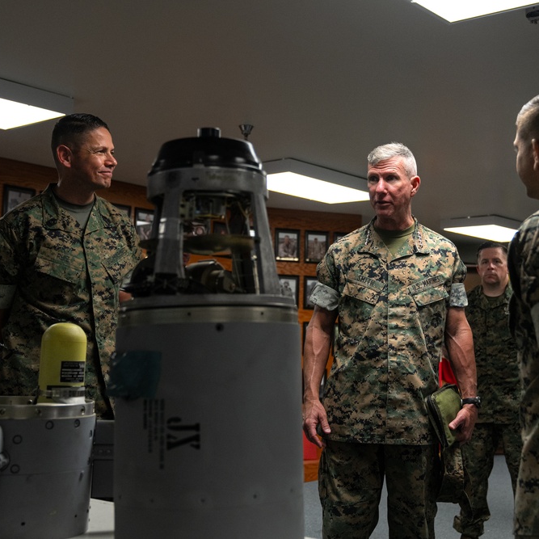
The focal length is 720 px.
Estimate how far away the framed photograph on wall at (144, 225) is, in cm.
774.6
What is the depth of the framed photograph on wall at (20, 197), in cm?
676.6
